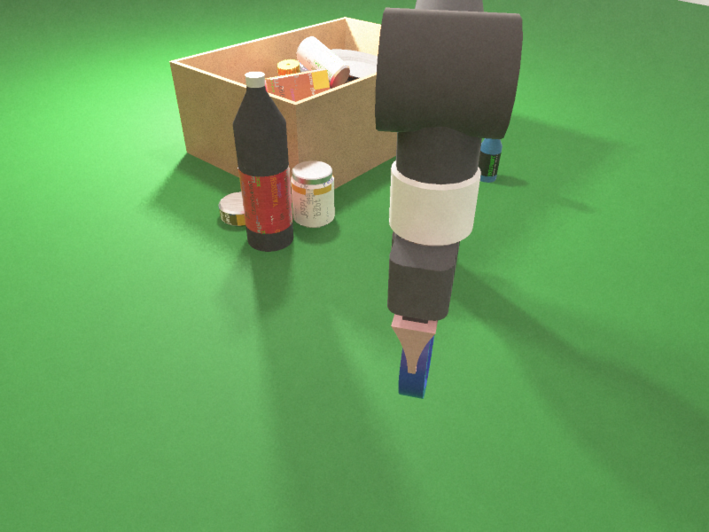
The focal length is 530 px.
<question>The jar near 313,193 is it farther from camera than the gear near 288,67?</question>
<answer>no</answer>
<question>Let me know how far beyond the surface at 506,380 the bottle near 489,160 sits along the viewing direction. Round it.</question>
<answer>44 cm</answer>
<question>Which of the surface at 268,503 or the surface at 265,252 is the shorter distance from the camera?</question>
<answer>the surface at 268,503</answer>
<question>Estimate the camera's range to the surface at 294,160. Round it.</question>
<answer>106 cm</answer>
<question>Tell me the distance from the camera to the surface at 544,206. Round it.</question>
<answer>114 cm</answer>
<question>What's nearer the camera in this picture, the surface at 363,163 or the surface at 175,124?</question>
<answer>the surface at 363,163</answer>
<question>Using depth, how far is the surface at 363,163 from the surface at 265,252? Round it.</question>
<answer>37 cm</answer>
<question>Roughly how far is the surface at 506,380 from the bottle near 489,160 in the actual scene? Round it.</question>
<answer>60 cm</answer>
